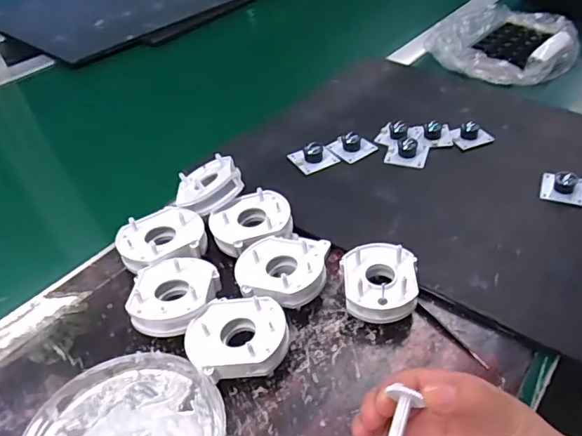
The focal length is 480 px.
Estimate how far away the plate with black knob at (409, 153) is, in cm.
53.9
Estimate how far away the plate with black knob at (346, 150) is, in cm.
54.4
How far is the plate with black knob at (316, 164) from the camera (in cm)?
52.8
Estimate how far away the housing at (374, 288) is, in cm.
39.8
